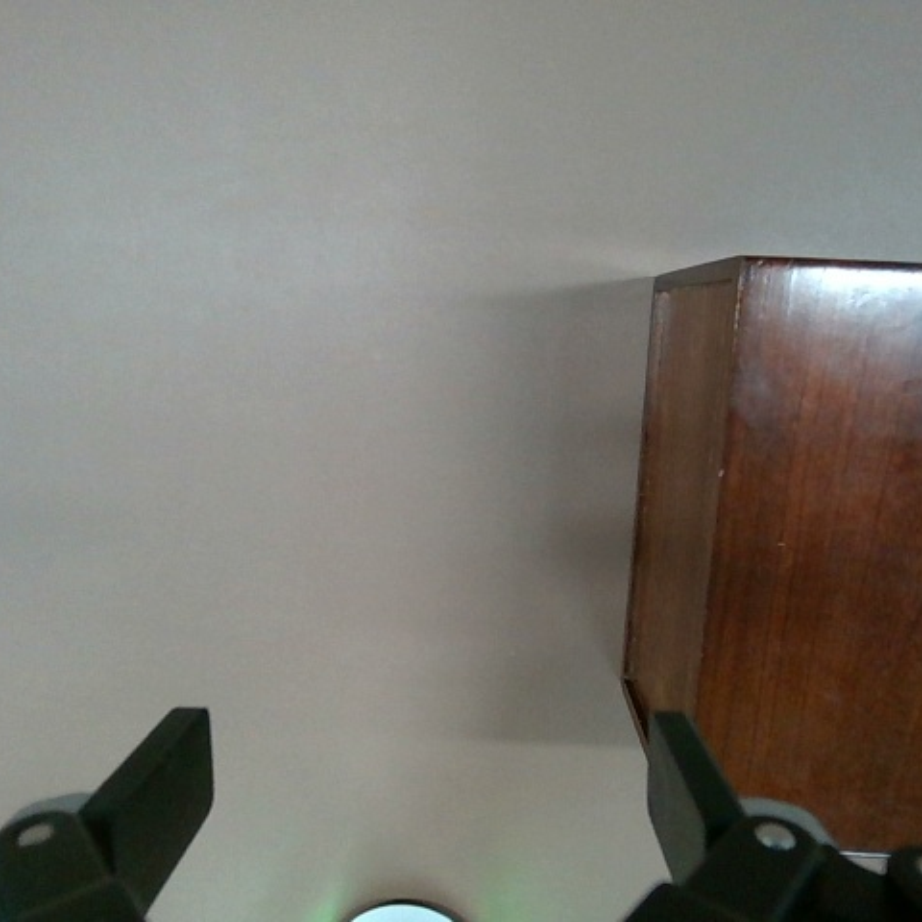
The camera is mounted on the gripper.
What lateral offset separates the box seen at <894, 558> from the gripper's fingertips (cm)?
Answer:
right by 23.9 centimeters
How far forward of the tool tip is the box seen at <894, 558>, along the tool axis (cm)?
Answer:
about 24.3 centimeters
